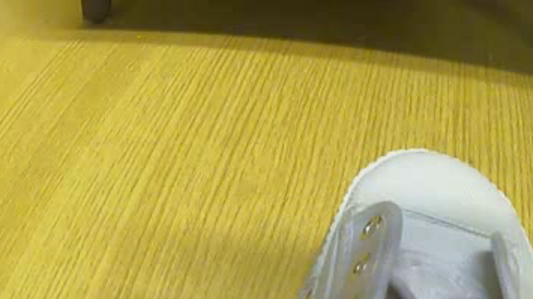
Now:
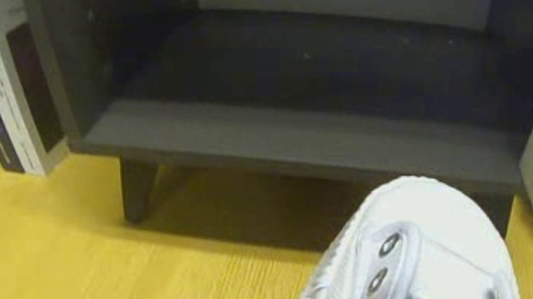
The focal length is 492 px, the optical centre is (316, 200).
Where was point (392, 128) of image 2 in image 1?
out of view
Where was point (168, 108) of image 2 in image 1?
out of view
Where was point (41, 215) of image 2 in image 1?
out of view
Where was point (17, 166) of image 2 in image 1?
out of view
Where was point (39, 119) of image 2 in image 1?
out of view
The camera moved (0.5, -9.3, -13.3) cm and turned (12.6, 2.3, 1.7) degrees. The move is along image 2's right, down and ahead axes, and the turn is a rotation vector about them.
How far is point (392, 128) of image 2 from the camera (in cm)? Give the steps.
In image 1: out of view, so can't triangulate
Depth by eye: about 36.0 cm
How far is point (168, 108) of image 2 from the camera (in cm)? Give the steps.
In image 1: out of view, so can't triangulate
Depth by eye: about 37.8 cm
